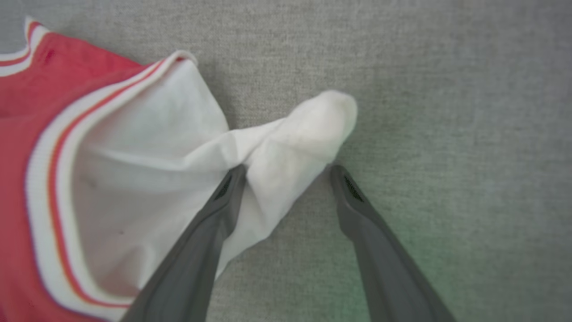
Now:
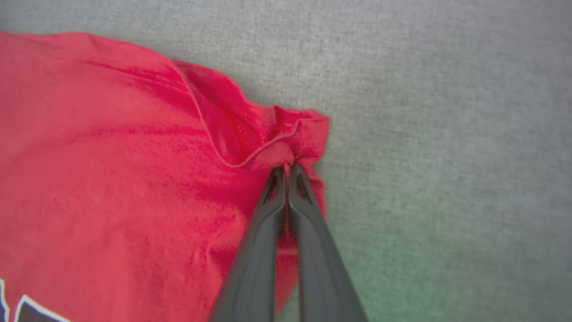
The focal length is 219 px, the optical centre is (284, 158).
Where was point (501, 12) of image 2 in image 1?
out of view
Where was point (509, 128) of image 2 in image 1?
out of view
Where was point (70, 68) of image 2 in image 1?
out of view
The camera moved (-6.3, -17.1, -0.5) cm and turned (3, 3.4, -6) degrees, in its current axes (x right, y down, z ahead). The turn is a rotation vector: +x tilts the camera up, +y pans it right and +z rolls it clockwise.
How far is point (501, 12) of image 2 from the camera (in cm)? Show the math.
Same point in image 1: out of view, so can't triangulate
Depth by eye ≈ 9.6 cm
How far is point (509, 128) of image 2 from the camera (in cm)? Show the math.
Same point in image 1: out of view, so can't triangulate
Depth by eye ≈ 9.2 cm
